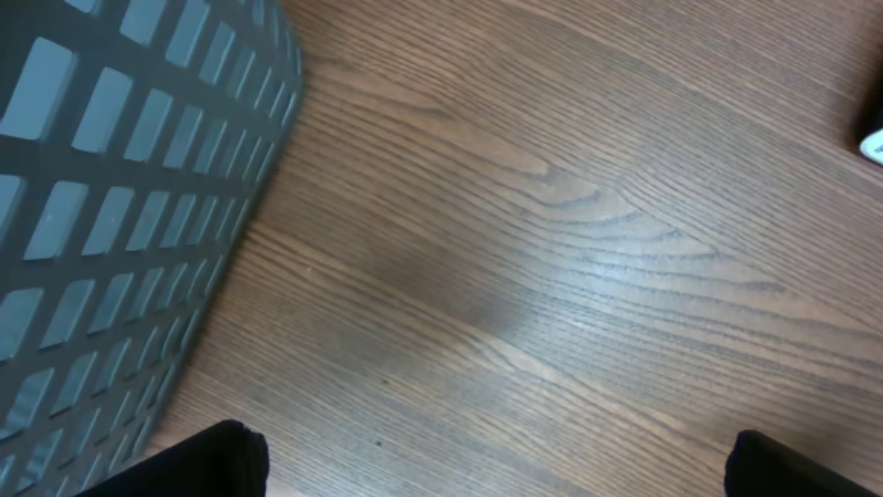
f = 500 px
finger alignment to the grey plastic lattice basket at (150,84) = 115 millimeters to the left, 57 millimeters up.
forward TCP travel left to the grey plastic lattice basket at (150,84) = 107 millimeters.
